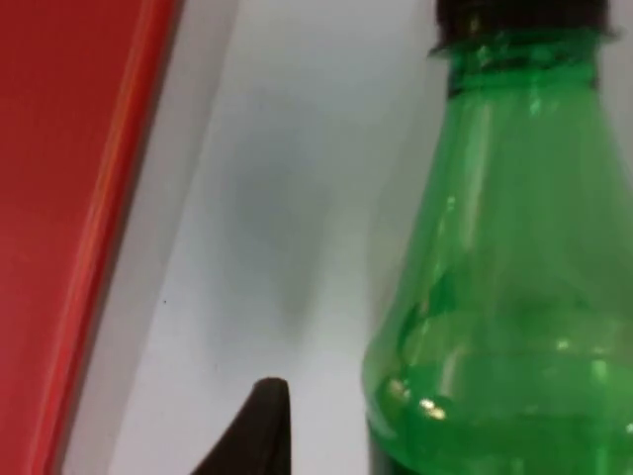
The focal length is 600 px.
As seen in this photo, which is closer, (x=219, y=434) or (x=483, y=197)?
(x=483, y=197)

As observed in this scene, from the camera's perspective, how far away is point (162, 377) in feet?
0.496

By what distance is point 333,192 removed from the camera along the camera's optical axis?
0.141m

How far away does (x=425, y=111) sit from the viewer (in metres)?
0.137

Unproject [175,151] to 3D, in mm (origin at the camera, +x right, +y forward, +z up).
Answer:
(-33, 142, 24)

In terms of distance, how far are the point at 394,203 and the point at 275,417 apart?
64 millimetres

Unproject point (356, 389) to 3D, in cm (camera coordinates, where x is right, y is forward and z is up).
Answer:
(1.0, 14.8, -3.3)

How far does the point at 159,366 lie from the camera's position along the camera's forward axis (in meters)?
0.151

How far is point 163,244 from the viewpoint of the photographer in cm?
14.6

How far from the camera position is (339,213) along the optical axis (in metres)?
0.142

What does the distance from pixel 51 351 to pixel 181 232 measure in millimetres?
43

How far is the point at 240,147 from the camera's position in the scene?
14.1 cm

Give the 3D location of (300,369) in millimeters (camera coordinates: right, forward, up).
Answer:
(-4, 148, -28)

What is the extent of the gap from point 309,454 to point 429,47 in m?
0.101

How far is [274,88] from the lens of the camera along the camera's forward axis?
138 mm

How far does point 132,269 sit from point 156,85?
0.145 ft

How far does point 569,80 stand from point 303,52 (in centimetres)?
5.7

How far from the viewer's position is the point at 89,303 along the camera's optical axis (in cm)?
14.3

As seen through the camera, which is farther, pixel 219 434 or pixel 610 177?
pixel 219 434

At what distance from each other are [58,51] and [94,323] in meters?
0.063
